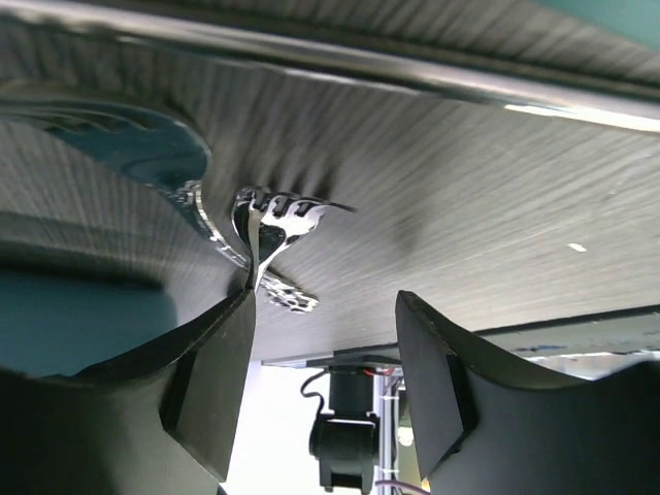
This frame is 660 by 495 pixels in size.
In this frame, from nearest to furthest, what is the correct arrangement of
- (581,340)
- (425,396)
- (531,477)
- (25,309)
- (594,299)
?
1. (531,477)
2. (425,396)
3. (25,309)
4. (594,299)
5. (581,340)

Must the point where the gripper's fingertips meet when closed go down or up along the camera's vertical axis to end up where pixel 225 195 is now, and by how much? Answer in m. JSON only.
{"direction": "up", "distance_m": 0.031}

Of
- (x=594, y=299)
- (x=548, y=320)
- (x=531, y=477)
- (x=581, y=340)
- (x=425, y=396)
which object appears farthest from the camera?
(x=581, y=340)

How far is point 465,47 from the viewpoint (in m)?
0.053

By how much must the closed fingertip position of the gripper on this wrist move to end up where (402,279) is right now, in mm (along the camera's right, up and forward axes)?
(31, 5, 14)

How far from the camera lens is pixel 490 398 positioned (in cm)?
6.1

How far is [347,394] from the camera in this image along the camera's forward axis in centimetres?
52.9

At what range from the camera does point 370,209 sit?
0.102 metres

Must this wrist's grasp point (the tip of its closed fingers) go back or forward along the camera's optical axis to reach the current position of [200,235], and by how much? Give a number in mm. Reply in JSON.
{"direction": "back", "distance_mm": 24}

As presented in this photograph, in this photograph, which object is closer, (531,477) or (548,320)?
(531,477)

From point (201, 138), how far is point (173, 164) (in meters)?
0.011

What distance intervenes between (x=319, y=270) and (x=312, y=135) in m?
0.088

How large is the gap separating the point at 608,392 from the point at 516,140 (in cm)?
4.6

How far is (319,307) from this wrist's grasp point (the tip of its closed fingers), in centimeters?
7.7

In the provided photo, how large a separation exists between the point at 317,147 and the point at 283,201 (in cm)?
2.3

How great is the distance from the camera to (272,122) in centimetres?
7.0

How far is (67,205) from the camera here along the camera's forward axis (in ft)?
0.357

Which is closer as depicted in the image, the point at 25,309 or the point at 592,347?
the point at 25,309

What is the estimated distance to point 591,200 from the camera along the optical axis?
3.58 inches

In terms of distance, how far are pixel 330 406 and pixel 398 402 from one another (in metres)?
0.385

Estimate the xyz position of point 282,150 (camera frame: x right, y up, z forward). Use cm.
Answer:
(-1.0, 1.9, 7.8)

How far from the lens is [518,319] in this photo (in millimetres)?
230

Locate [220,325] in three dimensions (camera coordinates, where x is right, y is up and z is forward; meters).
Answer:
(-0.028, -0.020, 0.103)

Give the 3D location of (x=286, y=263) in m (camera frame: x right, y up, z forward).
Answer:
(-0.017, -0.006, 0.149)

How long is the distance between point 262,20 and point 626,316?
239mm

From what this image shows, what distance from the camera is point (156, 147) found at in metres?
0.076

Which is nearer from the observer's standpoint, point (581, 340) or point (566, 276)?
point (566, 276)
